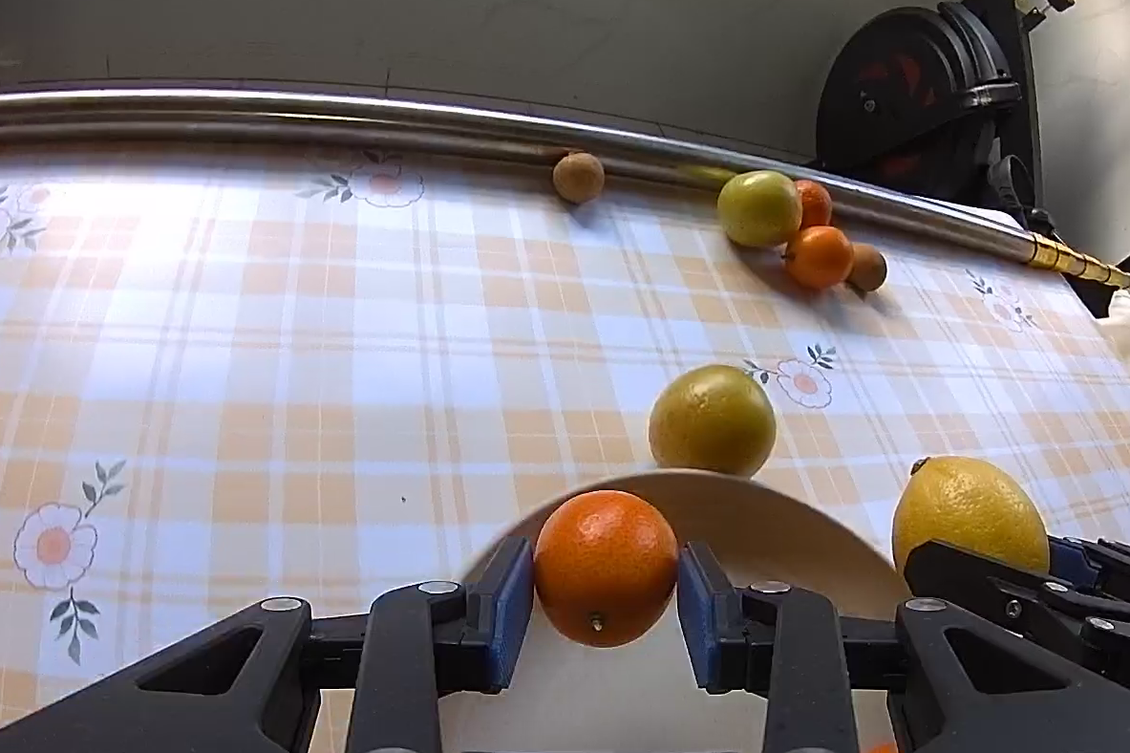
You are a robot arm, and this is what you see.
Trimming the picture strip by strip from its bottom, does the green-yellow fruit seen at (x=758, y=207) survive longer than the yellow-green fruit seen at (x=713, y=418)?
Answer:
yes
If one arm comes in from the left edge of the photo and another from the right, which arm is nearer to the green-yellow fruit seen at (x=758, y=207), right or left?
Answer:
right
